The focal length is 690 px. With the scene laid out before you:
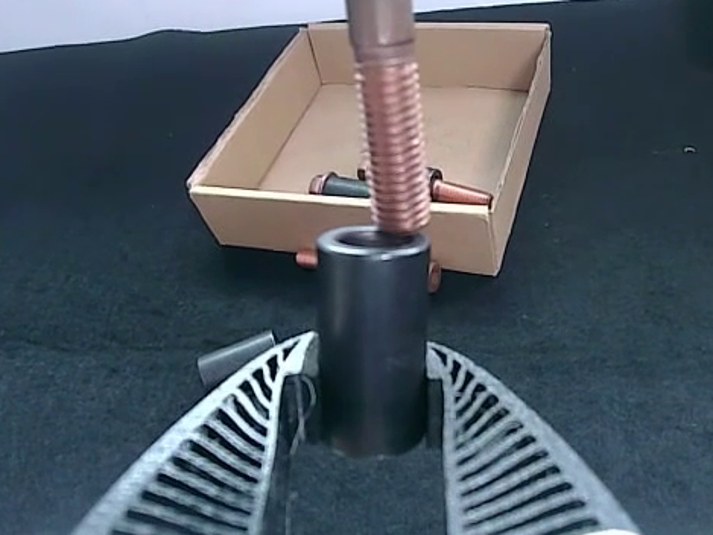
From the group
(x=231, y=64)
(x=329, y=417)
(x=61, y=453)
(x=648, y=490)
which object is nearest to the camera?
(x=329, y=417)

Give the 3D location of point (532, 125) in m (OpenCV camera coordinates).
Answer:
(0.094, -0.076, 0.361)

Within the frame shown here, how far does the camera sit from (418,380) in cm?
12.2

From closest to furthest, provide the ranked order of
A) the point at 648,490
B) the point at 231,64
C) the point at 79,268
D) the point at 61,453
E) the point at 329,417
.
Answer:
1. the point at 329,417
2. the point at 648,490
3. the point at 61,453
4. the point at 79,268
5. the point at 231,64

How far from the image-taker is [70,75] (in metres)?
0.58

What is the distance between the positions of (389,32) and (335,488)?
0.20 meters

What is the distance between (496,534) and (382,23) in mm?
71

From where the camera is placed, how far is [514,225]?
0.33 meters

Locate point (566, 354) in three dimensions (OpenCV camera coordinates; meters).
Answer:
(0.085, 0.035, 0.277)

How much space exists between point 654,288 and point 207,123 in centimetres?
31.4

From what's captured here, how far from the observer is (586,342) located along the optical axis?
0.915ft

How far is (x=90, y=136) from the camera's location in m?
0.50

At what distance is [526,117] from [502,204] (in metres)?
0.06

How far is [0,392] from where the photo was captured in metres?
0.34

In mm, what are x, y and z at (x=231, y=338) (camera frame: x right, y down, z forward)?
(-59, 33, 331)

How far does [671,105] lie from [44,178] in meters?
0.40

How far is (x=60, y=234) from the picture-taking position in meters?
0.42

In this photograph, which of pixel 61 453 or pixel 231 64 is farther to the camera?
pixel 231 64

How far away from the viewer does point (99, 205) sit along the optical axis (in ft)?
1.43

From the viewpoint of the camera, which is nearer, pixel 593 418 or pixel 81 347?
pixel 593 418

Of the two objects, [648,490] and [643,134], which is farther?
[643,134]

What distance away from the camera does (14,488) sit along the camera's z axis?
302 millimetres

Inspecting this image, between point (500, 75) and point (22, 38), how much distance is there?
0.45 m
